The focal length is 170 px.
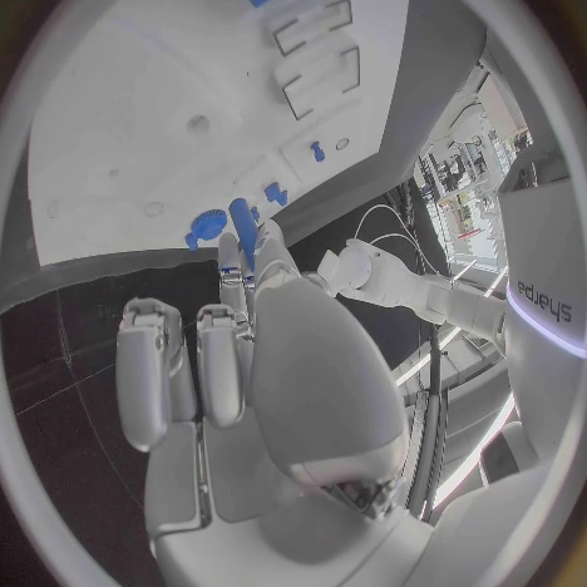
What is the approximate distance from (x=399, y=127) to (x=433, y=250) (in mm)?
1156

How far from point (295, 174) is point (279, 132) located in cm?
9.1

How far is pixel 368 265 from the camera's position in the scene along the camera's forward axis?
33.8 cm

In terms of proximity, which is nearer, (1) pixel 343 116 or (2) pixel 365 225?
(1) pixel 343 116

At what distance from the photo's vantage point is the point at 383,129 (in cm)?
20.8

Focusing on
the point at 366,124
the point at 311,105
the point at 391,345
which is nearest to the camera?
the point at 311,105

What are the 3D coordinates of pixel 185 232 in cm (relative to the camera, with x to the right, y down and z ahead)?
(-17.7, -8.0, 23.6)

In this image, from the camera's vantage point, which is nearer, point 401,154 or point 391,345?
point 401,154

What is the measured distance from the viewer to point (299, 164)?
0.221 meters

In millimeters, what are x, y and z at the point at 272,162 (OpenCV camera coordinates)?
(-27, -137, 194)

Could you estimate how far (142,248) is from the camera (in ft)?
0.645

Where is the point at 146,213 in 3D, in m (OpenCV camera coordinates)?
(-0.175, -0.076, 0.146)

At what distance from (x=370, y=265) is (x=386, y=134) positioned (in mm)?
215

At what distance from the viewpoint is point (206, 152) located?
131 mm

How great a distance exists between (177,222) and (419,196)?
1.444 metres

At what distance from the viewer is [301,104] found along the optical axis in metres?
0.111

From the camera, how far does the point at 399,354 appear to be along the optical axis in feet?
3.341

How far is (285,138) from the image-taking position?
0.539ft

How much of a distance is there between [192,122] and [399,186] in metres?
0.840

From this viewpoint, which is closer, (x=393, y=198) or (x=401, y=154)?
(x=401, y=154)

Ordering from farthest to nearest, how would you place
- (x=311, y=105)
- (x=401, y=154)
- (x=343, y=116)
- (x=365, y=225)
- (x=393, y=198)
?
1. (x=365, y=225)
2. (x=393, y=198)
3. (x=401, y=154)
4. (x=343, y=116)
5. (x=311, y=105)

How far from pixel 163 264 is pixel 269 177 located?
0.253 m

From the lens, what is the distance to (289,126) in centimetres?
14.9
